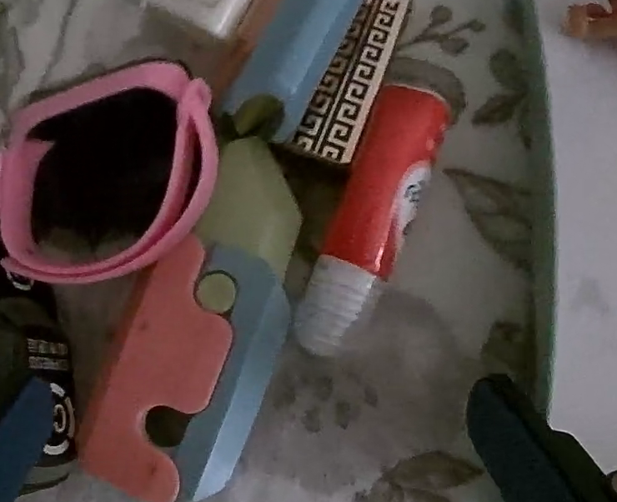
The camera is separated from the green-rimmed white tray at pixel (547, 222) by 5.0 inches.
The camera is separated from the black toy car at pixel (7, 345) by 4.4 inches.
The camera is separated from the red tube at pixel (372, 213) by 5.0 inches.
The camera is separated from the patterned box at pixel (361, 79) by 5.7 inches.
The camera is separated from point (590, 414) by 5.2 inches.
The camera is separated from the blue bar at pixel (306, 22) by 4.8 inches.
